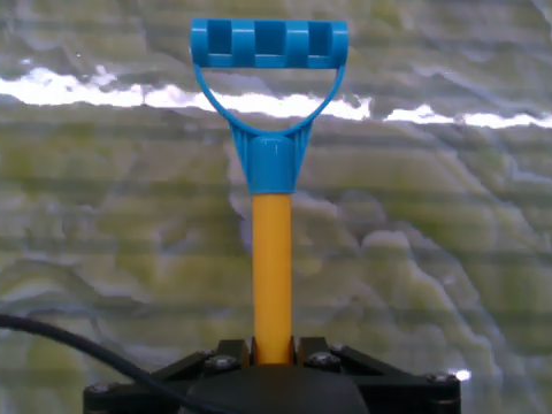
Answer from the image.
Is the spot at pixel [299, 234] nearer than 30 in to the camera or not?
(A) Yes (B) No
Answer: (A)
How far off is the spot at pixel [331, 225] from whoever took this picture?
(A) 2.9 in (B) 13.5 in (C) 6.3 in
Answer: (B)
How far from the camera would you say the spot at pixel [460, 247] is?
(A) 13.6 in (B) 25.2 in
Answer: (A)
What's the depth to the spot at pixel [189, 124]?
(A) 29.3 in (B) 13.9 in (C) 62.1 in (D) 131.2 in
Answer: (B)
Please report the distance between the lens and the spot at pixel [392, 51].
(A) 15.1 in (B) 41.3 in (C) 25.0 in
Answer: (A)
